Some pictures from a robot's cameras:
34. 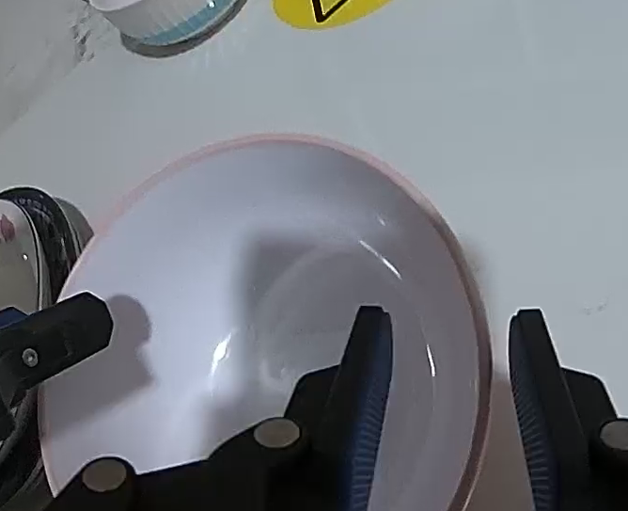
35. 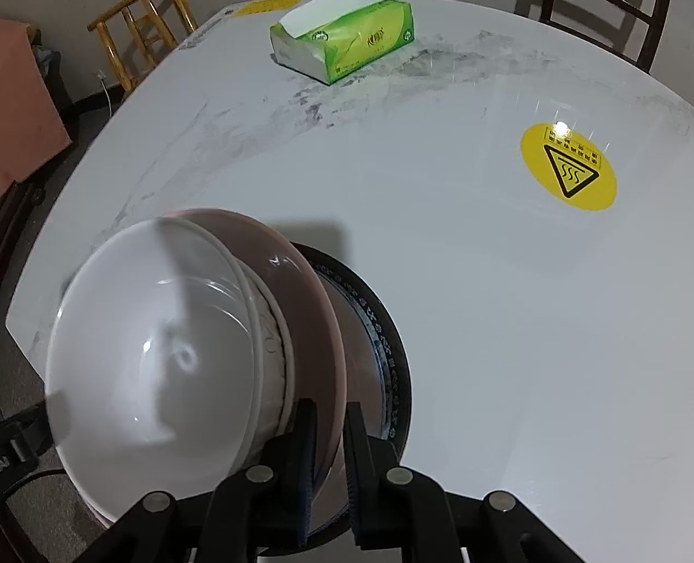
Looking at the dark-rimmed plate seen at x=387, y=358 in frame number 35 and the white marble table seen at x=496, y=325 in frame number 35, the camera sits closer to the dark-rimmed plate.
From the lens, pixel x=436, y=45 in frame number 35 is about 0.31 metres away.
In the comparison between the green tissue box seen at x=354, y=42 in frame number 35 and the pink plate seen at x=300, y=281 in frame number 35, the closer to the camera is the pink plate.
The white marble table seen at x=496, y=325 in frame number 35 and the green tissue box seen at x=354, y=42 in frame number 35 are 0.28 metres apart.
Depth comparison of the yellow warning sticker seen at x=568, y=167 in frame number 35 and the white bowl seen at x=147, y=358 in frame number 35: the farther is the yellow warning sticker.
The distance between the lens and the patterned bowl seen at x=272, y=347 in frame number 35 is 0.11 metres.
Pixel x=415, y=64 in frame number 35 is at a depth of 0.30 metres.
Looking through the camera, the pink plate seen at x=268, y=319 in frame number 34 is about 0.23 metres away.
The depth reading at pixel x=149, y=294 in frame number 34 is 0.21 metres.
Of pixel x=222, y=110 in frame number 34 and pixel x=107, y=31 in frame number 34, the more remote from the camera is pixel x=107, y=31 in frame number 34.
